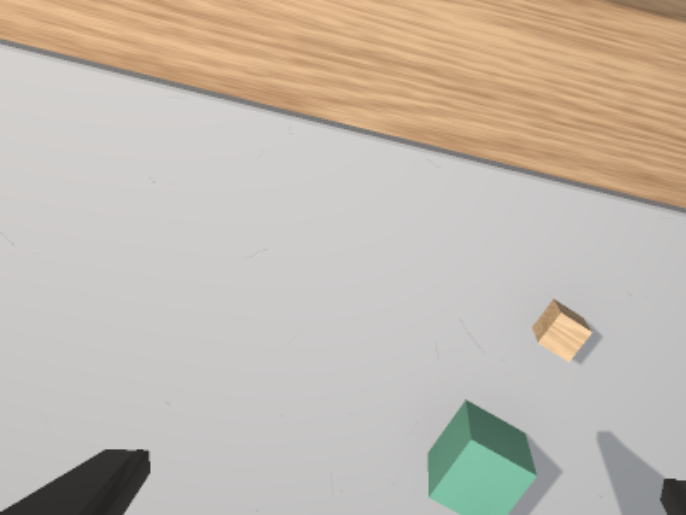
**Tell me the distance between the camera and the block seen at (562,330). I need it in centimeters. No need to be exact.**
42 cm

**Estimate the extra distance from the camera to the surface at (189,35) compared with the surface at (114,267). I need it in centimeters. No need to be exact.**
58 cm

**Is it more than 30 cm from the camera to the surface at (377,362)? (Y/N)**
Y

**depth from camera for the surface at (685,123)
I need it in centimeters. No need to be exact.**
99 cm

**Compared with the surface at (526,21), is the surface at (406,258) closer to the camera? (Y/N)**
Y

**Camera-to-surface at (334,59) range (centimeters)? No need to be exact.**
103 cm

